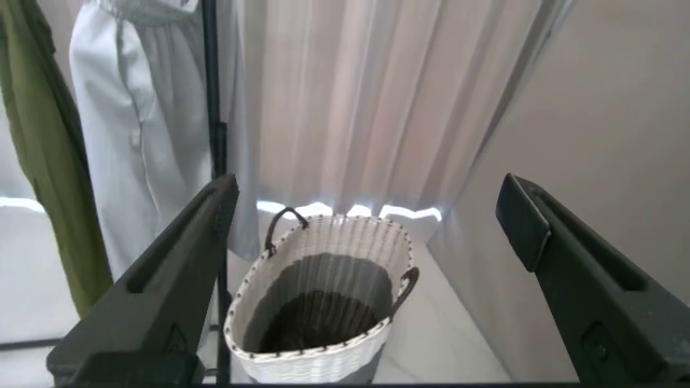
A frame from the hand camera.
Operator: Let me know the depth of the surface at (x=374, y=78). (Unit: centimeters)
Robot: about 130.5 centimeters
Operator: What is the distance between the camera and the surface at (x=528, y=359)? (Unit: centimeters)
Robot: about 112.0 centimeters
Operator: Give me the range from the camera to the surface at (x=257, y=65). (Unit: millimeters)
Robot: about 1209 millimeters
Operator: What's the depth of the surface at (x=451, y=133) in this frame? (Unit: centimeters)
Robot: about 154.5 centimeters
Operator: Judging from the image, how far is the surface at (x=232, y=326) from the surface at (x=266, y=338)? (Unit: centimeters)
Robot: about 28.0 centimeters
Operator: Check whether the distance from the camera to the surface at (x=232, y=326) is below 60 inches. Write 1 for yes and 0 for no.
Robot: 1
